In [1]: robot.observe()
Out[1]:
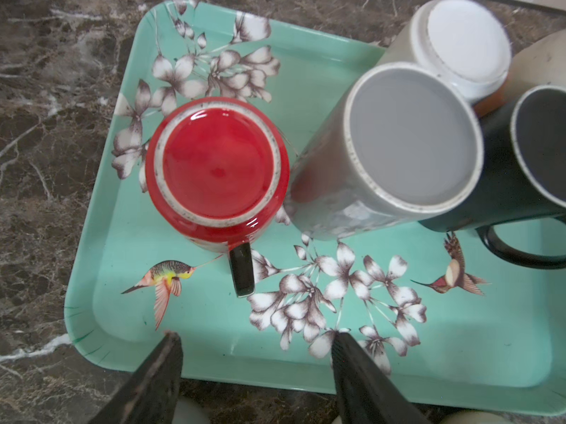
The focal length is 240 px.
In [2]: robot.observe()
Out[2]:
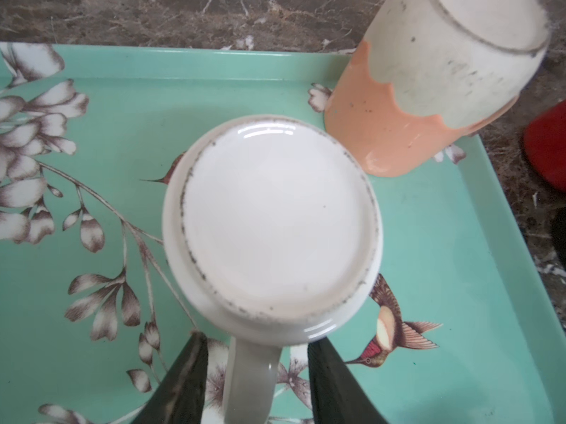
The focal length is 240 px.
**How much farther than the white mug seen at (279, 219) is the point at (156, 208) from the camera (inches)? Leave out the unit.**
2.9

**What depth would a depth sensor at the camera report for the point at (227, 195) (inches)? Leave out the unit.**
2.8

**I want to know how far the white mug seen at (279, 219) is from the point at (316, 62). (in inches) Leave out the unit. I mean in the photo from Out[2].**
7.3

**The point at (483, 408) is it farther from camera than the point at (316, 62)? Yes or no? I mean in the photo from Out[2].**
No

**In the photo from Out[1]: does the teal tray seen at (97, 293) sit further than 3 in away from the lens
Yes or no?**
Yes

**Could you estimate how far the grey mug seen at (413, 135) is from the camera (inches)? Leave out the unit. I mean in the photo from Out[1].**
4.9

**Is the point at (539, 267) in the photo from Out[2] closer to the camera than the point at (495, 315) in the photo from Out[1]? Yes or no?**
Yes

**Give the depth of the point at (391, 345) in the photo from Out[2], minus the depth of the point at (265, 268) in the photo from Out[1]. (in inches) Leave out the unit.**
-1.8

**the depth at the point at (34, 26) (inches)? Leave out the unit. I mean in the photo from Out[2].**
6.8

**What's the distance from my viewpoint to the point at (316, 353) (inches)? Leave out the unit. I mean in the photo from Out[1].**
8.2

